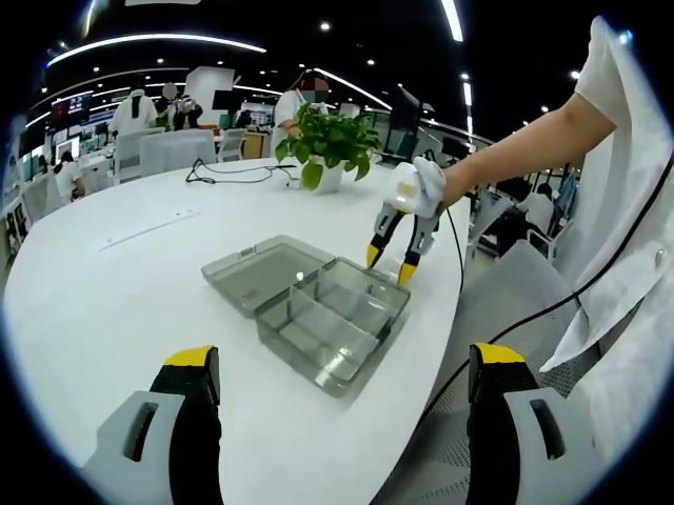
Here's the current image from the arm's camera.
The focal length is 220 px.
Of the two, pixel x=316, y=300 and pixel x=313, y=413, the farther is pixel x=316, y=300.
Measured in 3D, the distance from pixel x=373, y=203 to pixel x=347, y=306 is fifty-two centimetres.
Along the camera's viewing axis, pixel x=456, y=358 is twenty-three centimetres out.
From the lens, pixel x=265, y=147 is about three hundred ninety-six centimetres away.
